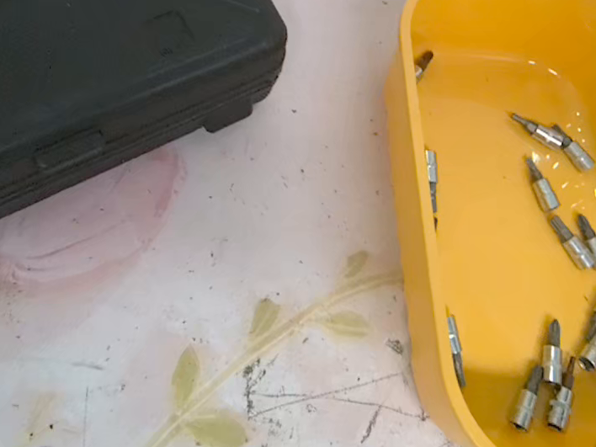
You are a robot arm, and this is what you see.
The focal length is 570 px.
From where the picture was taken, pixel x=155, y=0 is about 25.9 cm away.
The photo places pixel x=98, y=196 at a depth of 29.6 cm.
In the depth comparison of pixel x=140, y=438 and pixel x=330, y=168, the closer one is pixel x=140, y=438.
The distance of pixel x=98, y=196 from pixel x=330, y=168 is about 12.5 cm.
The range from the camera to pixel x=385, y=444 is 29.0 cm.
